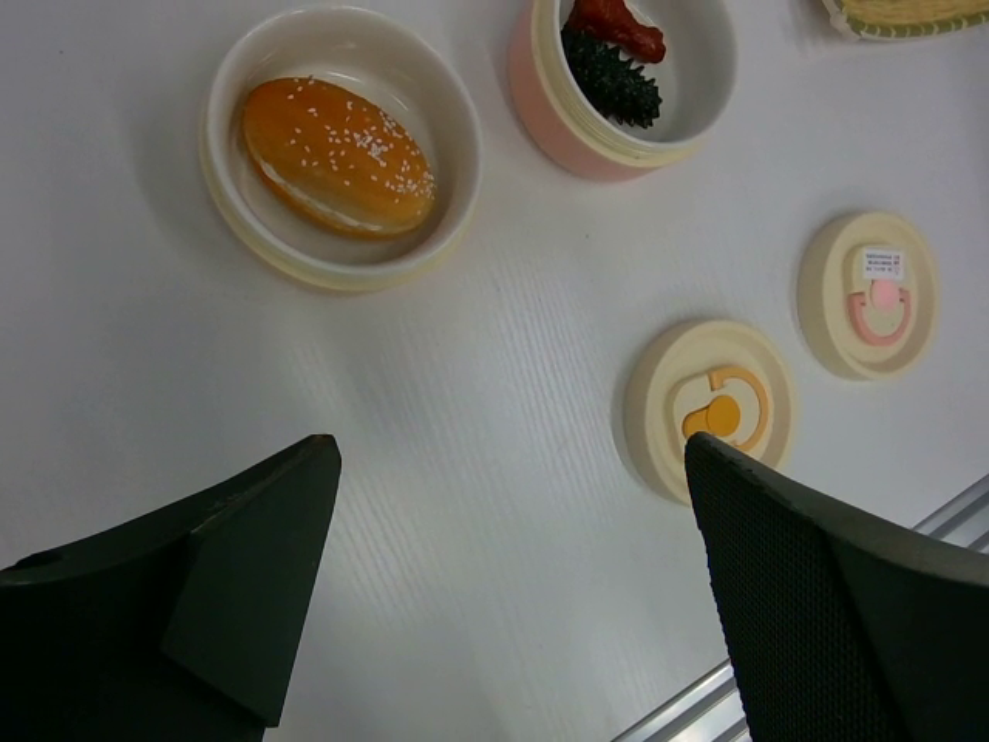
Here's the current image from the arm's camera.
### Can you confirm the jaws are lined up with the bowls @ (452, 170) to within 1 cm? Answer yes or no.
no

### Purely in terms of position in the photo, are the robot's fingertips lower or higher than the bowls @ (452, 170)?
lower

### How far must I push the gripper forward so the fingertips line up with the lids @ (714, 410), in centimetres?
13.1 cm

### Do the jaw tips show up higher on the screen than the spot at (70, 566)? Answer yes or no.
yes

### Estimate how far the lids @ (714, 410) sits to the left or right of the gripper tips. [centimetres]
right 12.2 cm

